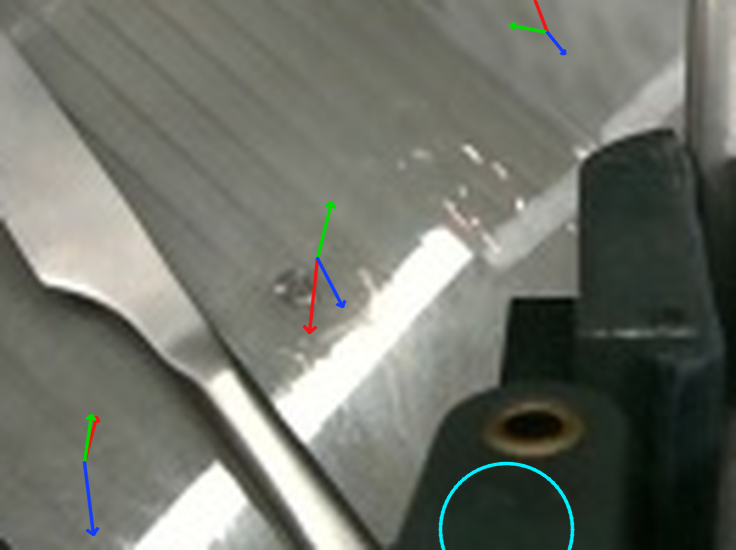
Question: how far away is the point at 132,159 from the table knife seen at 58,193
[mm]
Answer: 16

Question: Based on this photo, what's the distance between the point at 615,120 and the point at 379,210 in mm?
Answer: 55

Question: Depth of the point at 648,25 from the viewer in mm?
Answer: 238

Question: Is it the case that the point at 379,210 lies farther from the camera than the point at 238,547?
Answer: yes

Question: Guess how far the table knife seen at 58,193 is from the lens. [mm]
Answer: 252

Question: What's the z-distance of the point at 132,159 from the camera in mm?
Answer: 261

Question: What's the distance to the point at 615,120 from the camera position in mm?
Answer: 261

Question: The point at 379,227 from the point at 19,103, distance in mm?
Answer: 76

